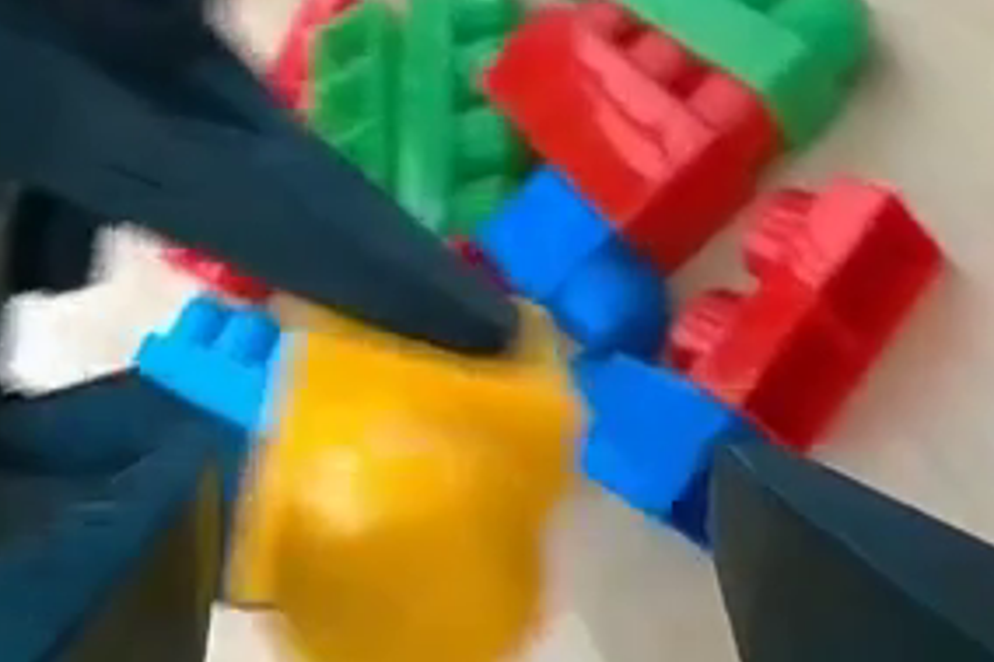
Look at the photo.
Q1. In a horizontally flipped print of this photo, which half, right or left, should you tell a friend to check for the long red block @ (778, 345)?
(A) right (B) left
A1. B

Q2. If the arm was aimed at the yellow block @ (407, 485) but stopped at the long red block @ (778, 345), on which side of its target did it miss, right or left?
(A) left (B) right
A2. B

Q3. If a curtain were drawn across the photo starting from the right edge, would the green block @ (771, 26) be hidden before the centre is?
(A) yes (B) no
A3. A

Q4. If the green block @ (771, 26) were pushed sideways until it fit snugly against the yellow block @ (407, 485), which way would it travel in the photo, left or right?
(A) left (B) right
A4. A

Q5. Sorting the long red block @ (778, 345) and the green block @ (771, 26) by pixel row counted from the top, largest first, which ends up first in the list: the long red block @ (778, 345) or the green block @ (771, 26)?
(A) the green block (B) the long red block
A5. B

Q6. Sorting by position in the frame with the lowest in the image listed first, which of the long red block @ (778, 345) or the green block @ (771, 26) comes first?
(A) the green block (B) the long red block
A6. B

